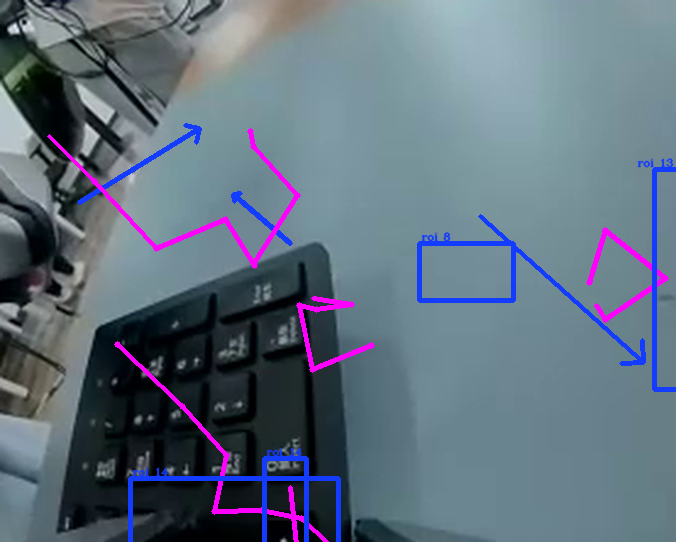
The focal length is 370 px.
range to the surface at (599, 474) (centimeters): 9
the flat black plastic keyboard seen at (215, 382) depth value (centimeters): 12
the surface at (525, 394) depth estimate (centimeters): 11
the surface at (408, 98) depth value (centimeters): 23
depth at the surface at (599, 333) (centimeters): 11
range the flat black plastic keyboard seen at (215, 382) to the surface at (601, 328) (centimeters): 13
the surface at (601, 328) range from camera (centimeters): 11
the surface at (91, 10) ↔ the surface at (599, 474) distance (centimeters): 104
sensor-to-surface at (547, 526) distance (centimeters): 9
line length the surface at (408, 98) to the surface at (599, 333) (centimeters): 17
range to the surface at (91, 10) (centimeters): 64
